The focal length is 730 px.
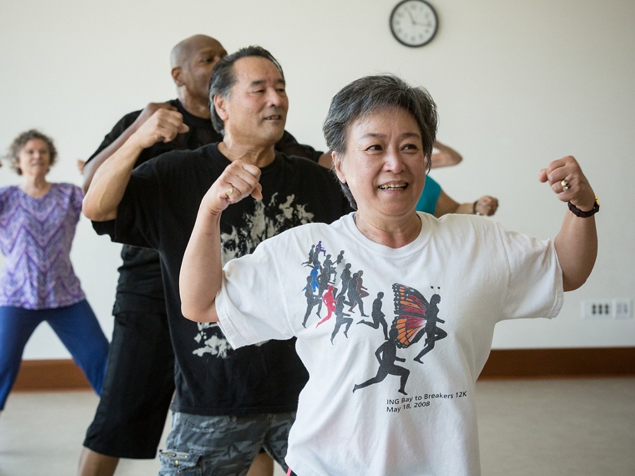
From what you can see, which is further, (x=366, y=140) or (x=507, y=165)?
(x=507, y=165)

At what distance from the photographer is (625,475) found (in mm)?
3403

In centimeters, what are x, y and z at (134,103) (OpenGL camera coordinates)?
(-133, 98, -534)

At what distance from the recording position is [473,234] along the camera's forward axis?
1457 mm

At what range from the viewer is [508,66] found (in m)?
5.51

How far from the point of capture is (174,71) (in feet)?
9.14

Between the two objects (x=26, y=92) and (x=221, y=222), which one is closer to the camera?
(x=221, y=222)

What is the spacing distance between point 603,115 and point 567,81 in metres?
0.38

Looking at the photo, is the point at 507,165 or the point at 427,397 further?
the point at 507,165

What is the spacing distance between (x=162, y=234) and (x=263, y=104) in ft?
1.49

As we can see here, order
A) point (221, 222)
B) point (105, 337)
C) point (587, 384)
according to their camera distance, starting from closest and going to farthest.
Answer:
point (221, 222), point (105, 337), point (587, 384)

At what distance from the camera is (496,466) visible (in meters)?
3.59

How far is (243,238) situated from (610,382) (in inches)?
167

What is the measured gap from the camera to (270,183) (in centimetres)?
199

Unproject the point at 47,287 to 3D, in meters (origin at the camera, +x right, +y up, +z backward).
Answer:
(-1.41, -0.26, -3.81)

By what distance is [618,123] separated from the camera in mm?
5588

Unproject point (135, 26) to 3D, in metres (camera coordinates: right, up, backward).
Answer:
(-1.31, 1.53, -5.30)

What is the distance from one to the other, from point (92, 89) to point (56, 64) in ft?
1.01

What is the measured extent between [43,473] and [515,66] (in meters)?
4.22

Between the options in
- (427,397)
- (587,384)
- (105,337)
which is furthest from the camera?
(587,384)

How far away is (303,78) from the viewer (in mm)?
5380

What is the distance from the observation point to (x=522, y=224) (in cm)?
555

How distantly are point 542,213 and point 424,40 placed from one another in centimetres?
156
